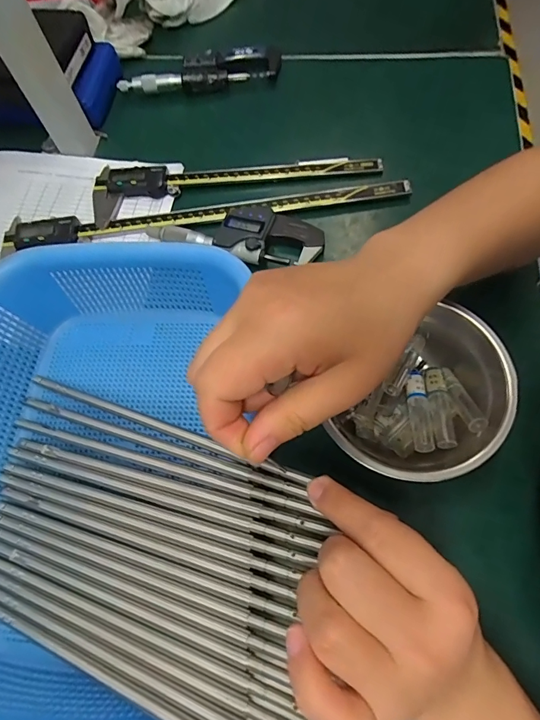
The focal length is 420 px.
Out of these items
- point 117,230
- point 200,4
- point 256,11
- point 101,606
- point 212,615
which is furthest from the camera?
point 256,11

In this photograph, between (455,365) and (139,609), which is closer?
(139,609)

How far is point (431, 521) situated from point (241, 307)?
0.218 metres

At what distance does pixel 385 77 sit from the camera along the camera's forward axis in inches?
19.45

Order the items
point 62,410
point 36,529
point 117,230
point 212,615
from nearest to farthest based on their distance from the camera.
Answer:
point 212,615 < point 36,529 < point 62,410 < point 117,230

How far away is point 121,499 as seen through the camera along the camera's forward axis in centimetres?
25.8

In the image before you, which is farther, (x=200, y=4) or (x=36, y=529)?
(x=200, y=4)

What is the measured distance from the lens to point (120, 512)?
10.05 inches

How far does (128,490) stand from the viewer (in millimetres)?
258

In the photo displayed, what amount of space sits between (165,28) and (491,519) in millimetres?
620

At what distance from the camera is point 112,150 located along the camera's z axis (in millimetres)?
435

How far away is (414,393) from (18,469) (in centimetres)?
29.0

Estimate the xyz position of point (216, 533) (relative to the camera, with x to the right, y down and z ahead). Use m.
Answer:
(-0.029, 0.093, 0.223)

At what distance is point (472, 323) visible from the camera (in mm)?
290

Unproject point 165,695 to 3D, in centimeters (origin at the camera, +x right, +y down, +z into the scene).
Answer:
(-5.0, 15.9, 19.7)

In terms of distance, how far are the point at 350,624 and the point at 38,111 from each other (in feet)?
1.547

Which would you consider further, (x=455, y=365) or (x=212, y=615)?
(x=455, y=365)

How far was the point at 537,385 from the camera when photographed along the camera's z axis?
32.1 centimetres

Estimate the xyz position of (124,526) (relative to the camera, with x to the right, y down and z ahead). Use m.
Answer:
(-0.088, 0.100, 0.250)

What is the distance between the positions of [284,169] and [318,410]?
0.309 m

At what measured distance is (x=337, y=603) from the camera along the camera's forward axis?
0.157 metres

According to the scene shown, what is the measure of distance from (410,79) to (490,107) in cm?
11.3

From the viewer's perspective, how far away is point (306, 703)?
0.464 ft
